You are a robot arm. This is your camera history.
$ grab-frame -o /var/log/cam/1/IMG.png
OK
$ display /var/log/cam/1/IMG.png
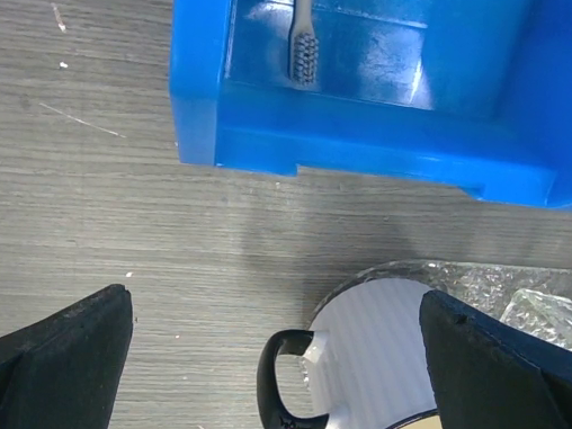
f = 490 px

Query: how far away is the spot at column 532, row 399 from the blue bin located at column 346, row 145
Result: ~10.7 cm
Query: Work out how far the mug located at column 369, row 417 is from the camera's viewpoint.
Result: ~17.7 cm
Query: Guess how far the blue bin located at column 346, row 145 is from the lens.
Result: ~17.1 cm
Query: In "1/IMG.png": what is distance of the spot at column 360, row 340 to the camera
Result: ~21.2 cm
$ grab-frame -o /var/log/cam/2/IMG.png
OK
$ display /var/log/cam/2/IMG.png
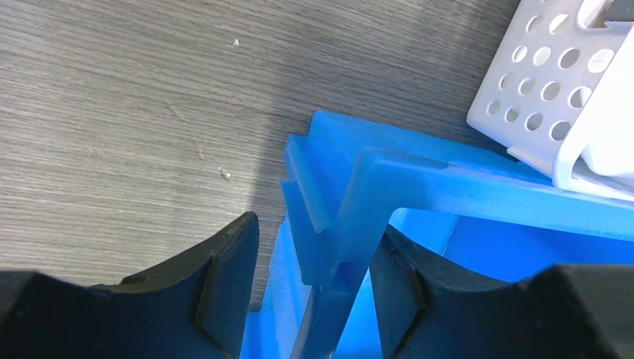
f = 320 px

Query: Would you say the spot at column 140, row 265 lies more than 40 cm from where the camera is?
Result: no
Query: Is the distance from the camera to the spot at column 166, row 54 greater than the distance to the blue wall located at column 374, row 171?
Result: yes
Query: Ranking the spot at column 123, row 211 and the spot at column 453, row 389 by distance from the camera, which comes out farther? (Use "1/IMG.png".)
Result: the spot at column 123, row 211
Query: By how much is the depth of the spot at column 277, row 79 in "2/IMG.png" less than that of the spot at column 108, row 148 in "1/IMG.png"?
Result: 4.8 cm
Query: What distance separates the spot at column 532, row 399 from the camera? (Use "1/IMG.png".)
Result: ~8.1 cm
